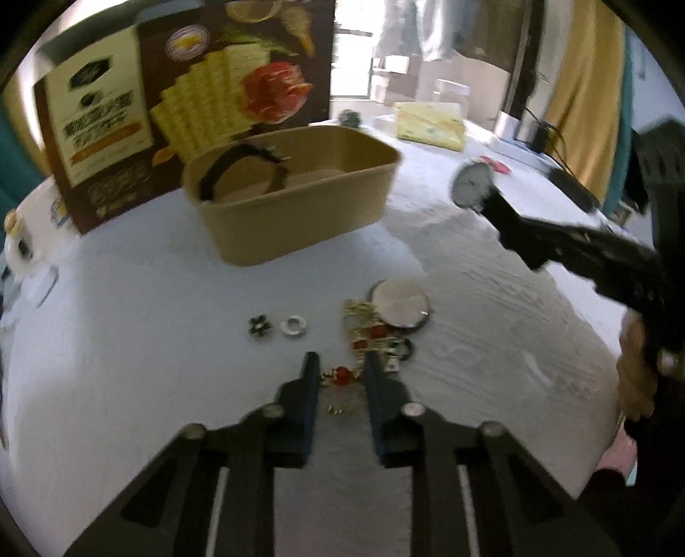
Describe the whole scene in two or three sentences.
A table with a white covering holds a tan open container with a dark strap in it, along with a few small shiny accessories. Behind the container is a large brown box with food pictured on it, and a yellow packet sits farther back near a window and a yellow curtain. On the right, a hand is by a second black gripper-like tool that is holding a round-faced watch.
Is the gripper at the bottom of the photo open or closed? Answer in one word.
Open
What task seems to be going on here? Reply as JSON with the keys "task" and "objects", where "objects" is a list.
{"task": "picking up small accessories from the table, perhaps to sort them into the container", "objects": ["small jewelry-like items", "watches", "tan container"]}
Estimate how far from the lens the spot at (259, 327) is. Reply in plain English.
About 14.2 cm from the camera.
